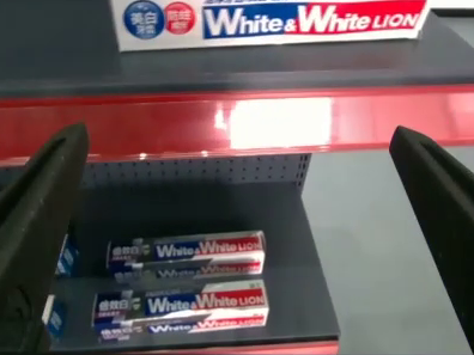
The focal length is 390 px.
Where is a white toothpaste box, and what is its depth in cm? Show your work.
Position in the image: (353, 2)
Edges: (112, 10), (431, 0)
Apparent size = sqrt((431 - 112)^2 + (10 - 0)^2) = 319 px
True size: about 21.3 cm
Depth = focal length * true size / apparent size = 390 * 21.3 / 319 = 26.0 cm
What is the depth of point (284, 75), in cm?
23.3
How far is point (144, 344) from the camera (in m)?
0.518
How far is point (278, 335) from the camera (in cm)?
53.5
